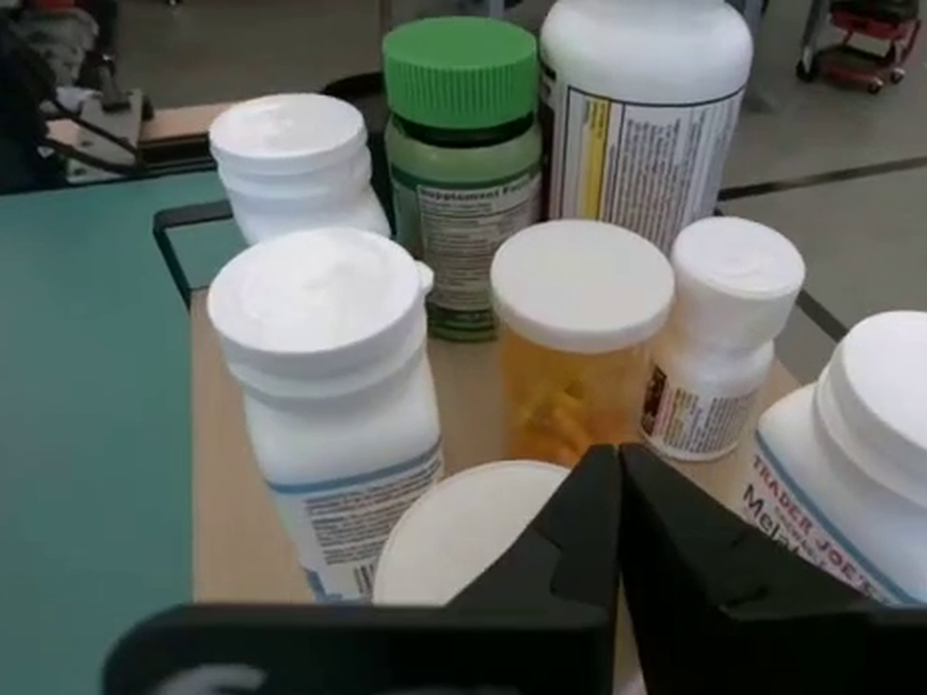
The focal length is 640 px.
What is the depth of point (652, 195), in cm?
20.2
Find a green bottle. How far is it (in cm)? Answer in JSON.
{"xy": [461, 60], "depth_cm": 17.4}
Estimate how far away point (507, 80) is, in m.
0.179
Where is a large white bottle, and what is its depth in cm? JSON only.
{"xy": [648, 58], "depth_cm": 17.2}
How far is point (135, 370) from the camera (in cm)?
35.6
